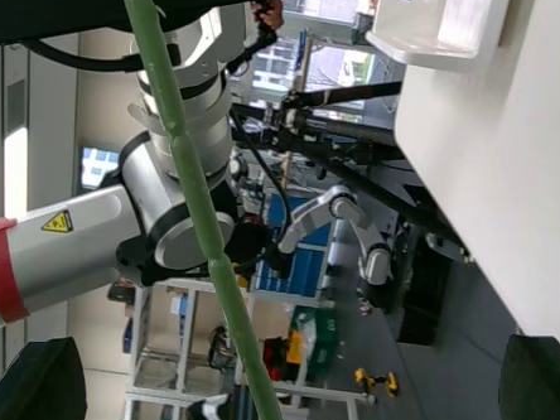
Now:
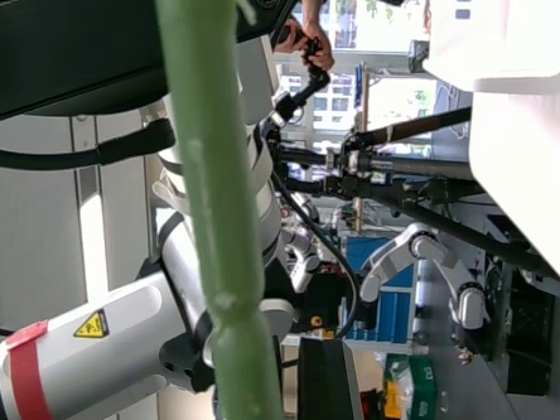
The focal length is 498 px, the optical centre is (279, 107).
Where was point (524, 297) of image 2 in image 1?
[424, 259]
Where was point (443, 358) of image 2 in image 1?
[346, 312]
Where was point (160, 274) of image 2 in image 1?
[120, 186]
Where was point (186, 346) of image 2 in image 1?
[140, 246]
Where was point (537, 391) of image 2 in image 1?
[424, 341]
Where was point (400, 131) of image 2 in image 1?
[336, 95]
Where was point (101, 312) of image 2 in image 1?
[66, 212]
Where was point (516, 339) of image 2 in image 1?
[413, 296]
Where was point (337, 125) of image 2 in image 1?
[275, 86]
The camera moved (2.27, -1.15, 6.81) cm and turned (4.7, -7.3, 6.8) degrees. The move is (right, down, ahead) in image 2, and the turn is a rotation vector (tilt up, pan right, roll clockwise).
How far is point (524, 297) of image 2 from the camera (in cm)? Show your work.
Same point in image 1: (424, 259)
Lens distortion: small
Corrected for the turn = (424, 259) rotated by (-4.7, 7.3, -6.8) degrees = (522, 290)
Disparity in y = 290 − 297 = -7 px, too small to triangulate
Estimated depth ≈ 221.9 cm
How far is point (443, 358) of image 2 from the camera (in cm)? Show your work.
Same point in image 1: (346, 312)
Lens distortion: small
Corrected for the turn = (346, 312) rotated by (-4.7, 7.3, -6.8) degrees = (444, 354)
Disparity in y = 354 − 358 = -4 px, too small to triangulate
Estimated depth ≈ 398.4 cm
